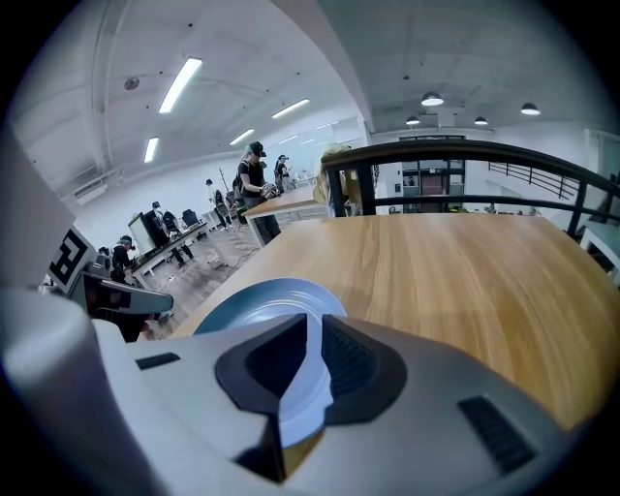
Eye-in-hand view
camera range to the spot at pixel (300,143) (centimetres) ... 451
depth at the spot at pixel (220,237) (centimetres) ... 376
closest to lens, the spot at pixel (351,311) or the spot at pixel (366,222) ... spot at pixel (351,311)
lens-to-spot at pixel (235,268) distance (centimetres) ... 201
the spot at pixel (337,156) distance from viewpoint (centimetres) ... 57
range the spot at pixel (283,309) to the spot at pixel (300,143) (centimetres) ... 562
